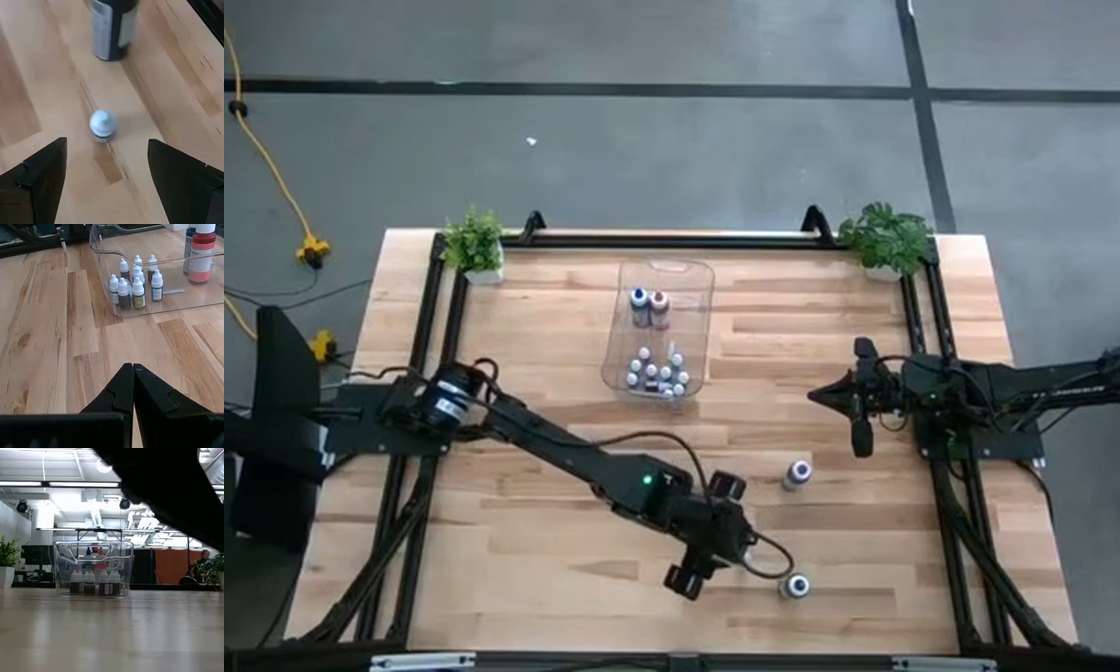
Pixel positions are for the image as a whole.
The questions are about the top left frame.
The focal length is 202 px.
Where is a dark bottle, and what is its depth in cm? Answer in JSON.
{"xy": [114, 28], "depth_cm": 14.3}
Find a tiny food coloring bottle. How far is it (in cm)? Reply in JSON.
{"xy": [101, 124], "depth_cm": 12.6}
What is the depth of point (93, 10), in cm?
13.9
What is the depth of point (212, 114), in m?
0.17
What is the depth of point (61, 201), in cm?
15.6
